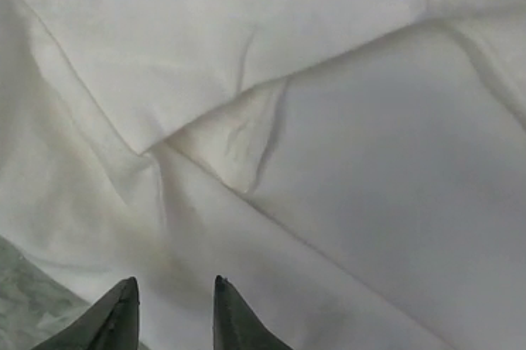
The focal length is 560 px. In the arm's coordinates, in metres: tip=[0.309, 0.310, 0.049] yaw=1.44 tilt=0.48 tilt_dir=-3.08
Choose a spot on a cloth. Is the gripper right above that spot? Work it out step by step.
Cloth: pixel (341, 100)
Where the gripper would land: (183, 261)
Error right in the picture: about 0.043 m
Error up in the picture: about 0.046 m
Picture right, in the arm's axes = (cos(yaw), sin(yaw)) = (cos(1.44), sin(1.44)) = (0.130, 0.991)
Picture up, in the arm's axes = (-sin(yaw), cos(yaw)) = (-0.991, 0.130)
Move = error right * picture right + error up * picture up = 0.043 * (0.130, 0.991) + 0.046 * (-0.991, 0.130) = (-0.040, 0.049) m
New position = tip + move = (0.309, 0.310) + (-0.040, 0.049) = (0.269, 0.359) m
Distance to move = sqrt((-0.040)^2 + 0.049^2) = 0.063 m
Lined up (within 0.02 m)? 0.063 >= 0.02, so no
